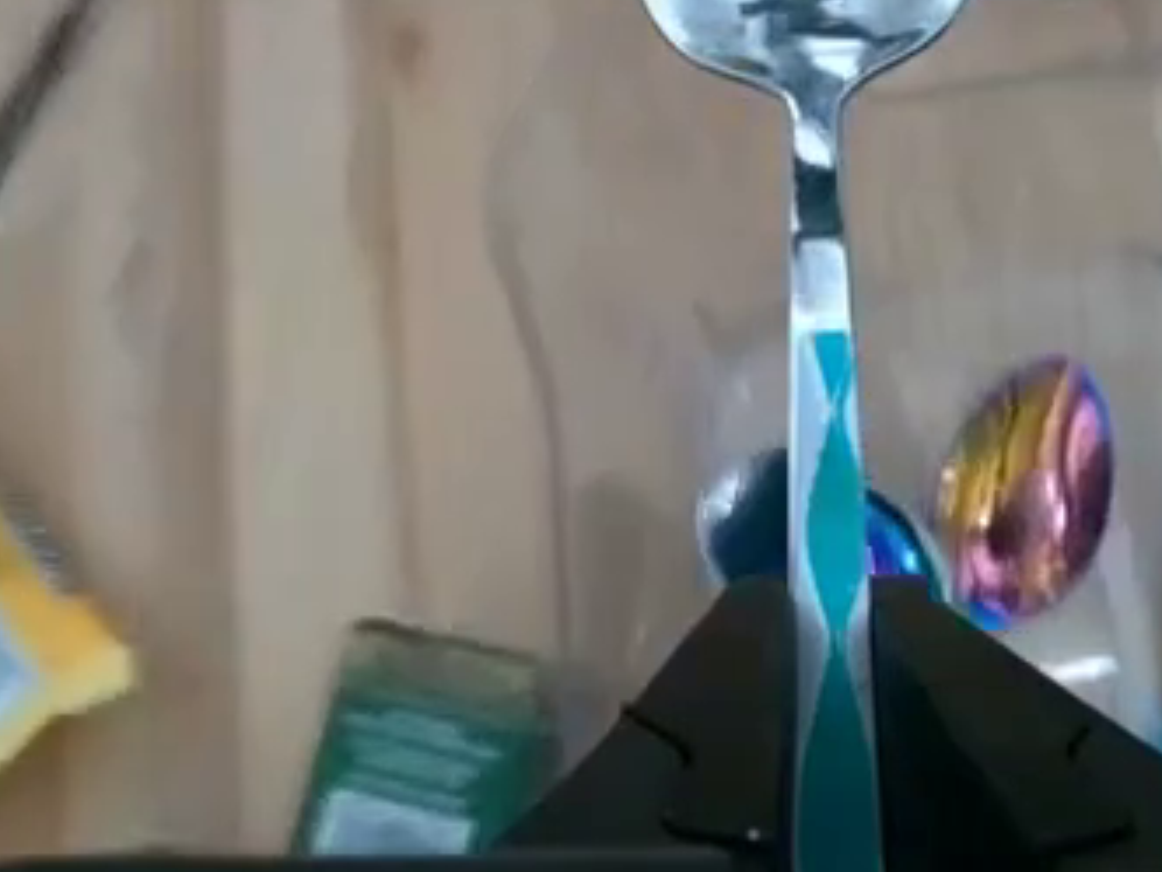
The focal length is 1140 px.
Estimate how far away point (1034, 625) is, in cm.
23.9
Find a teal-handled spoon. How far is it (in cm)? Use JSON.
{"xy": [806, 1], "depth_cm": 11.0}
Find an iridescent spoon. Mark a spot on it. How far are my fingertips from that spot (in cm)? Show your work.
Where the fingertips would meet: pixel (819, 621), depth ~ 10.9 cm
Iridescent spoon: pixel (1027, 485), depth ~ 22.9 cm
Ahead = object depth - fingertip depth = 22.9 - 10.9 = 12.0 cm
Right of the fingertips ~ 5.3 cm
Down from the fingertips ~ -0.7 cm
Straight-line distance = sqrt(ahead**2 + right**2 + down**2) = sqrt(12.0**2 + 5.3**2 + (-0.7)**2) = 13.1 cm
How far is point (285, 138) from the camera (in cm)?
30.4
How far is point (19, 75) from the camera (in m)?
0.33
